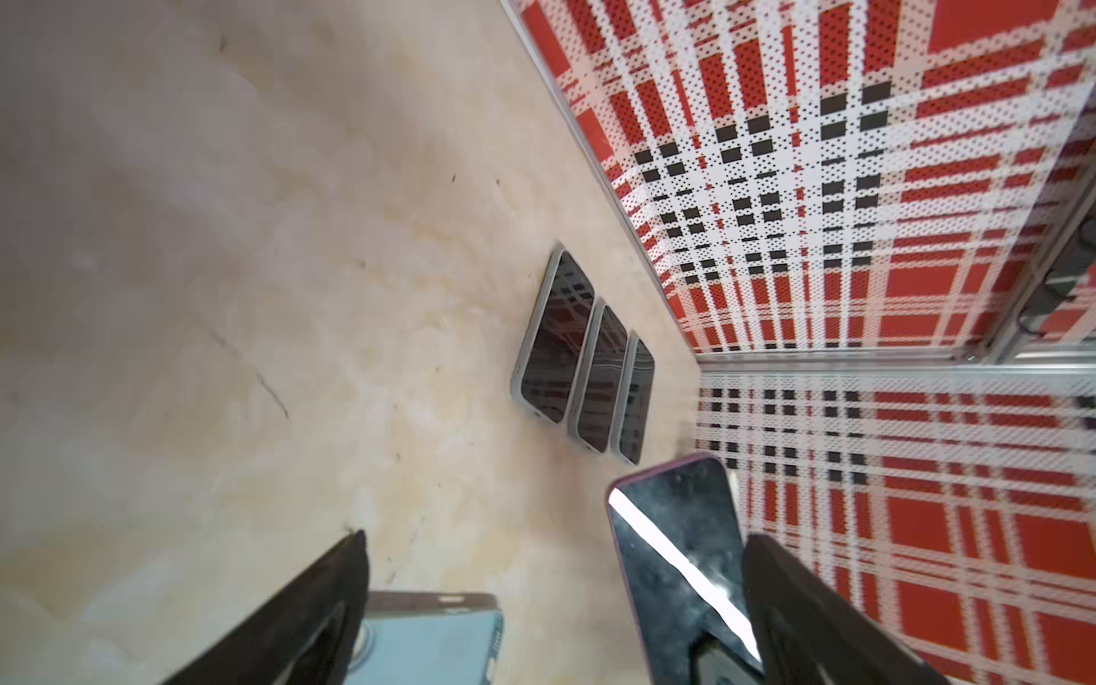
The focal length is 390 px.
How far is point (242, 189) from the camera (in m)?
0.172
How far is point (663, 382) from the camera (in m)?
0.617
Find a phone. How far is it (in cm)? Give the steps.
Pixel: (549, 355)
Edge pixels: (534, 412), (577, 263)
Size in the image = √((577 - 534)² + (412 - 263)²) = 155 px
Real size ≈ 14.7 cm
Depth = focal length · real size / size in the image = 390 · 14.7 / 155 = 37.0 cm
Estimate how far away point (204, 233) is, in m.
0.160
